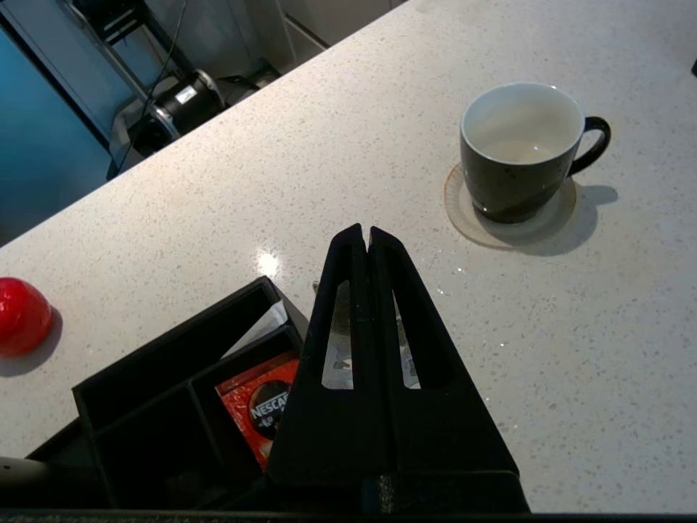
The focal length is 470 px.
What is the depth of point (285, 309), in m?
0.322
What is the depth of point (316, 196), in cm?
49.8
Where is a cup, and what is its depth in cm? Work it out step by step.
Location: (523, 124)
Edges: (480, 96), (559, 186)
Apparent span = √((559 - 480)² + (186 - 96)²) = 120 px
Physical span ≈ 9.8 cm
Depth = focal length × physical span / apparent span = 470 × 9.8 / 120 = 38.4 cm
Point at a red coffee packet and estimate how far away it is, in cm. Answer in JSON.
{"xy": [255, 391], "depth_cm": 33.6}
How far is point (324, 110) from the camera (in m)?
0.561
